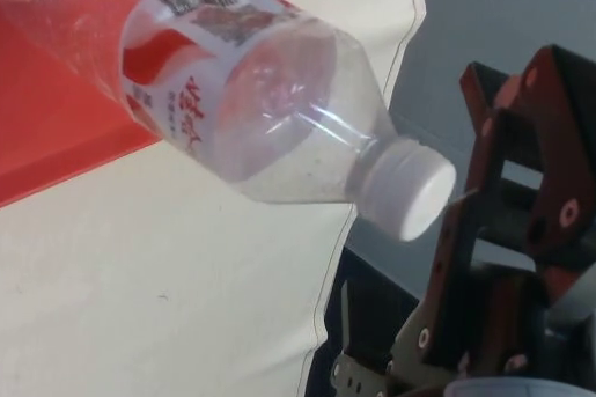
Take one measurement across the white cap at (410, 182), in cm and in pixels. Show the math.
Physical size ≈ 3.1 cm
Opposite edges: (379, 227), (433, 150)
Apparent size = √((433 − 379)² + (227 − 150)²) = 94 px
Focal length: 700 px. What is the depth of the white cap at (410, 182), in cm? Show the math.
Distance from the camera = focal length × physical size / apparent size = 700 × 3.1 / 94 = 23.1 cm
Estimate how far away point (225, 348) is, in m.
0.736
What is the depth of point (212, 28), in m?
0.241
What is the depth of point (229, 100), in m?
0.233
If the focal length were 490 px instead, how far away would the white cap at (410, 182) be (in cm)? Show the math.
Distance from the camera = focal length × physical size / apparent size = 490 × 3.1 / 94 = 16.2 cm
